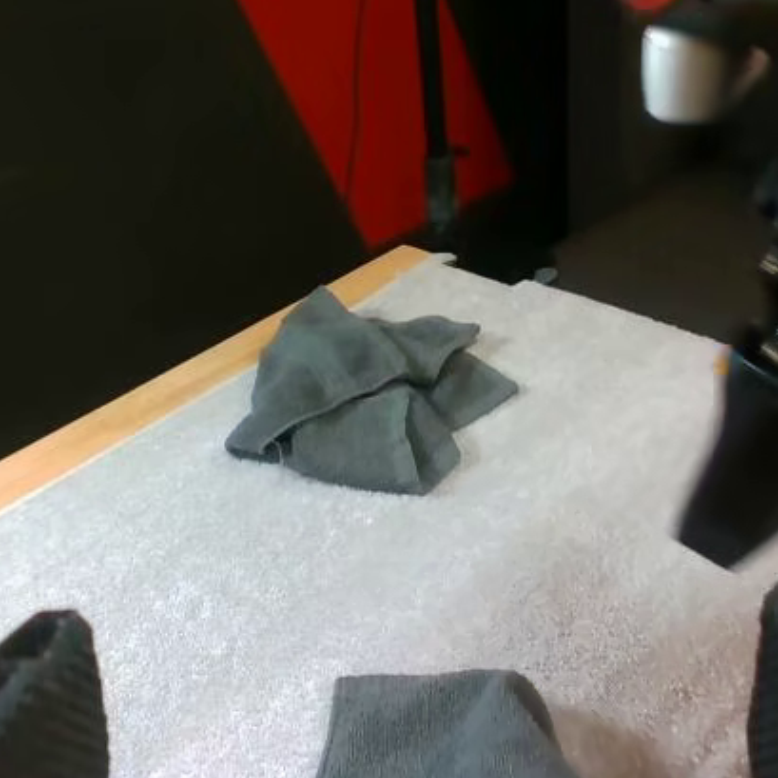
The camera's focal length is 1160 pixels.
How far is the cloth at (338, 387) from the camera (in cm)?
79.6
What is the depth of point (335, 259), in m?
1.65
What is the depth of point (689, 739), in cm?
51.6
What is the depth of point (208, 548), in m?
0.67
